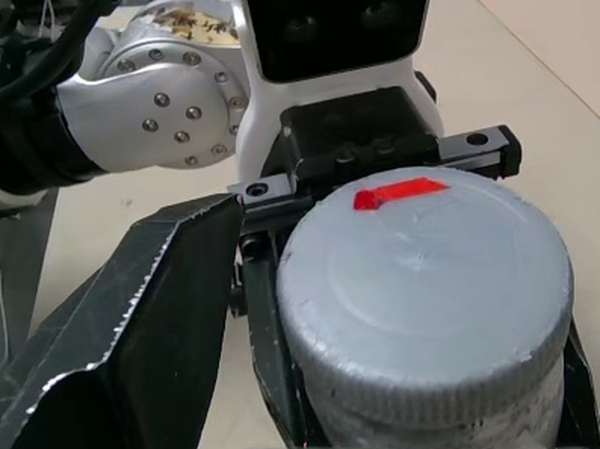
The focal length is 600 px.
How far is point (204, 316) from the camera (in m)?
0.080
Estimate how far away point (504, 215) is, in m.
0.102
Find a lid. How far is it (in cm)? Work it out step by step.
Pixel: (422, 284)
Edge pixels: (278, 297), (572, 297)
Apparent span = 572 - 278 = 294 px
True span ~ 4.5 cm
Distance from the camera = focal length * true span / apparent span = 600 * 4.5 / 294 = 9.2 cm
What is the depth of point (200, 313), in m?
0.078
